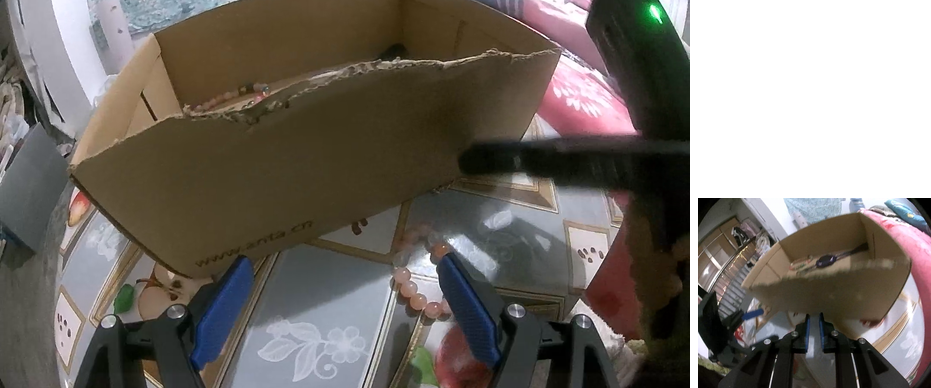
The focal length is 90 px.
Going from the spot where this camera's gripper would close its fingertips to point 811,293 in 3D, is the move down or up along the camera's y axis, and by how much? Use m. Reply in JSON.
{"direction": "up", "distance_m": 0.038}

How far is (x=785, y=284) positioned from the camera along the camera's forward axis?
3.34 inches

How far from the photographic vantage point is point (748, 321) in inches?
10.97

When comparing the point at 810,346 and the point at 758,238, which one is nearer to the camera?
the point at 810,346

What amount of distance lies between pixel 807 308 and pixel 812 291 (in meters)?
0.063

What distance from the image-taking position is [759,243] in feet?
5.117

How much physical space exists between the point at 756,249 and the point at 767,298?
2.274 m

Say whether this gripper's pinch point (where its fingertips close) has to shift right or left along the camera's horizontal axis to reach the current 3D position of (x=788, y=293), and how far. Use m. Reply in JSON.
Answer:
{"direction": "left", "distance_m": 0.031}

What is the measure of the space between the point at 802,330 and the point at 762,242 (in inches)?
87.76

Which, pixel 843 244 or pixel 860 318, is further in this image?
pixel 843 244

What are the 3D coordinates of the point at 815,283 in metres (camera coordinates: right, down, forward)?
(0.001, -0.009, 0.071)

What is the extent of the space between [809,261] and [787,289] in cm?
22.2

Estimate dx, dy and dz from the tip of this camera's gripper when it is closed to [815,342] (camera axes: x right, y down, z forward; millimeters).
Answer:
(2, 46, 9)

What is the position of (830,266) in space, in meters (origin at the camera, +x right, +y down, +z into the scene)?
(0.044, -0.073, 0.226)

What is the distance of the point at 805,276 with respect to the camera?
0.215 ft

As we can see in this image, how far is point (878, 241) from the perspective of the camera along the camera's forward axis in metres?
0.087

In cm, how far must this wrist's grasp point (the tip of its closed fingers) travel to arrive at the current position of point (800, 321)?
6.0

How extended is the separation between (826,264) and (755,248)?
2865mm

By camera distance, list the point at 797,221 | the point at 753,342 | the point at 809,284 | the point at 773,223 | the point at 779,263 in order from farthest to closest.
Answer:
1. the point at 797,221
2. the point at 773,223
3. the point at 779,263
4. the point at 753,342
5. the point at 809,284

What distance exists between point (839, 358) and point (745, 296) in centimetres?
260.1

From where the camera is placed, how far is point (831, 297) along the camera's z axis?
85mm

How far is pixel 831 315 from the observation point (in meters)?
0.135

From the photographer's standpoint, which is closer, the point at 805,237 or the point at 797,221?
the point at 805,237

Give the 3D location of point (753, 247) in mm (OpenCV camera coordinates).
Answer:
(-1819, -1433, 1965)

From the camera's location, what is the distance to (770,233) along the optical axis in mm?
1462

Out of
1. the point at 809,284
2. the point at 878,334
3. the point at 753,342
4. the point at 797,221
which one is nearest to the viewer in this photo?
the point at 809,284

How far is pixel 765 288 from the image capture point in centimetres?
11.2
